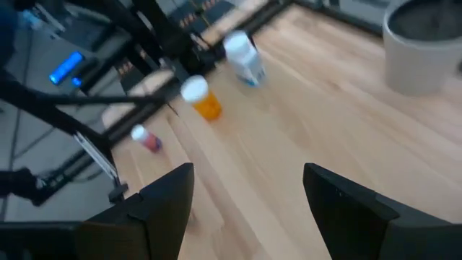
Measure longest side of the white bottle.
about 3.7 inches
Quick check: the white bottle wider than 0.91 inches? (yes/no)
yes
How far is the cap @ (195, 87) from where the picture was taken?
about 14.6 inches
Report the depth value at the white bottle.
about 14.3 inches
